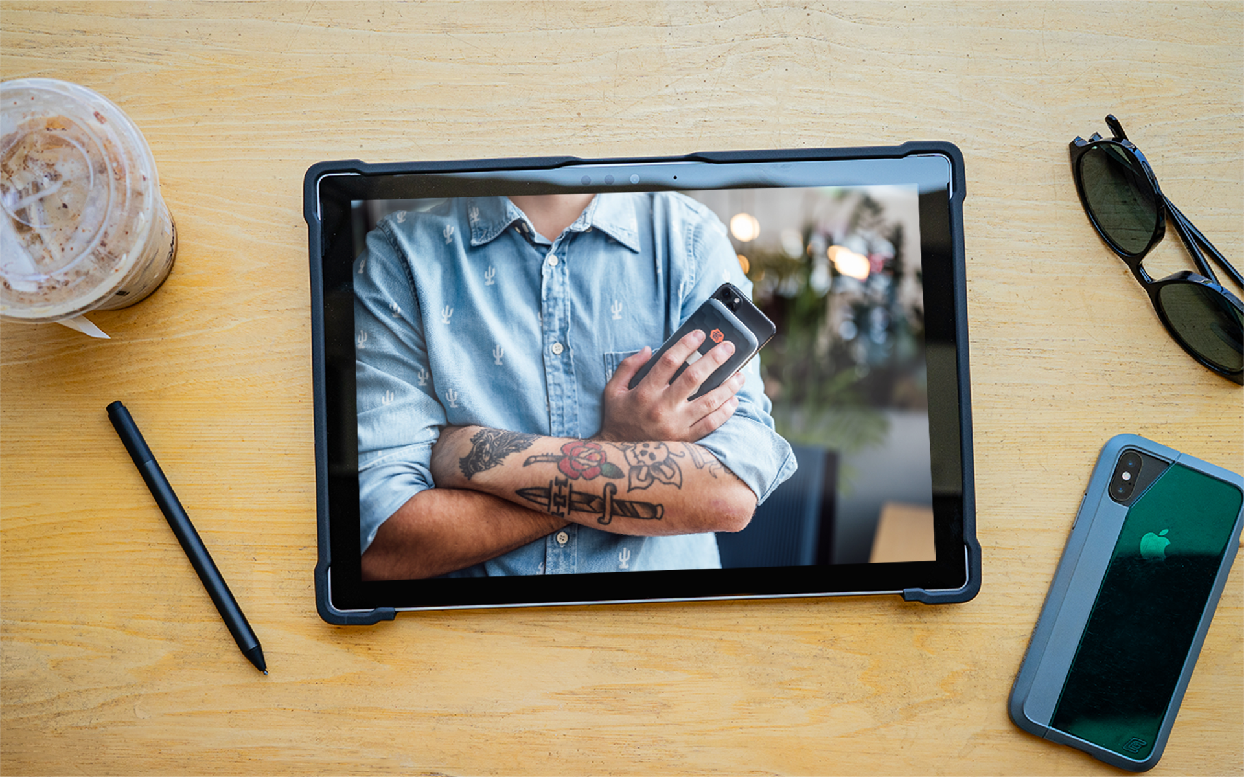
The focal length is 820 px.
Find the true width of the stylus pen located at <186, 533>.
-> 0.9 centimetres.
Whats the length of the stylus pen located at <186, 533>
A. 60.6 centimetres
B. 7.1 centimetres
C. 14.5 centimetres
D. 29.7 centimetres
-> C.
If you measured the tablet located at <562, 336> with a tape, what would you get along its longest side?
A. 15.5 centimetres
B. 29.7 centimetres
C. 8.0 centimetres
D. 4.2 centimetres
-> B.
